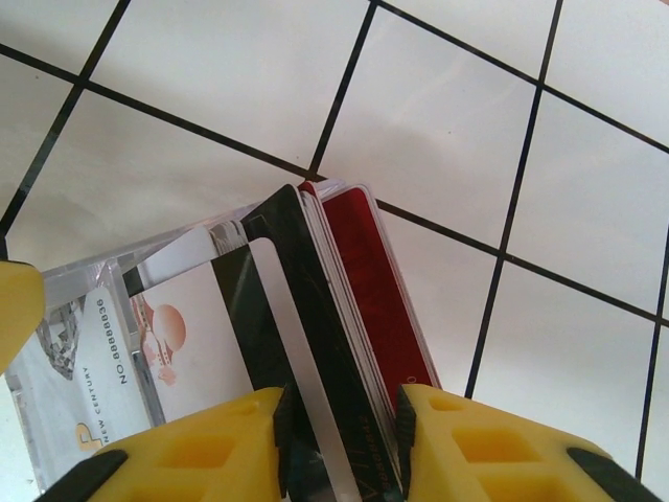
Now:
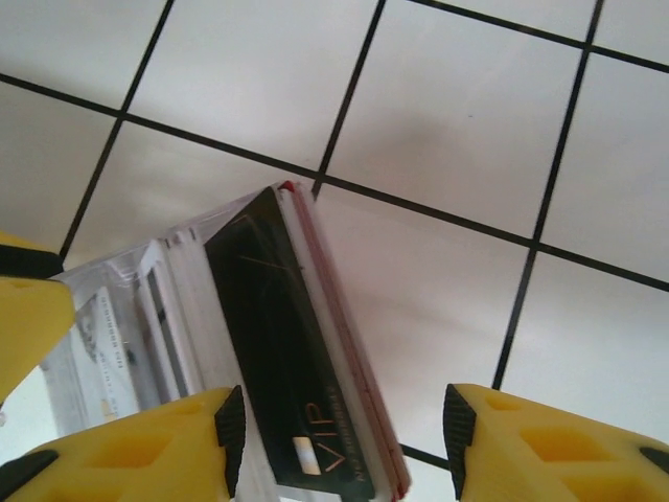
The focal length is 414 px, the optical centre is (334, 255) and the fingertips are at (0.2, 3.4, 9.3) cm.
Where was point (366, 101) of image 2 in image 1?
[356, 106]
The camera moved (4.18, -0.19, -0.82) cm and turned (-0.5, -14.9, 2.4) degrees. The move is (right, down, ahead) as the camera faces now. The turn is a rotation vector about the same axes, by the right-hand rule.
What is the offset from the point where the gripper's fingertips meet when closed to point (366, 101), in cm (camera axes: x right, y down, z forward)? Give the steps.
In image 1: (356, 106)
Lens distortion: small
With the camera's turn undone = (356, 106) rotated by (0.5, 14.9, -2.4) degrees = (461, 92)
Parallax in x = 461 − 366 = 95 px
Pixels from centre = 461 − 334 = 127 px
Depth = (focal length × move right − pixels from centre × move ahead) ÷ parallax = (414 × 4.18 − 127 × (-0.82)) ÷ 95 = (1730.52 − (-104.14)) ÷ 95 = 1834.66 ÷ 95 = 19.3 cm
Right of the camera = (x − centre x) × depth ÷ focal length = (366 − 334) × 19.3 ÷ 414 = 1.5 cm
Down from the camera = (y − centre y) × depth ÷ focal length = (101 − 255) × 19.3 ÷ 414 = -7.2 cm
From the fingertips = (right, down, depth) − fingertips = (1.5, -7.2, 19.3) − (0.2, 3.4, 9.3) = (1.3, -10.6, 10.0) cm
Would closing now pinch that exact spot? no
